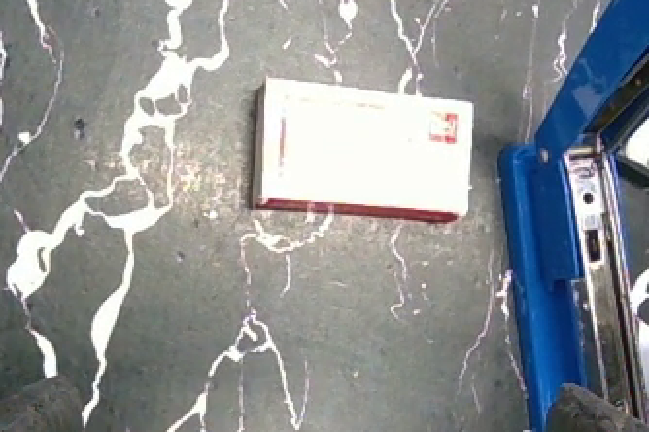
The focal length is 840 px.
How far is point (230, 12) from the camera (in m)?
0.269
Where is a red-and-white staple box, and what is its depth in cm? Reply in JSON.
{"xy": [364, 150], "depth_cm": 26.4}
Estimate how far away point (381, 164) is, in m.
0.265
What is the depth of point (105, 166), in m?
0.260
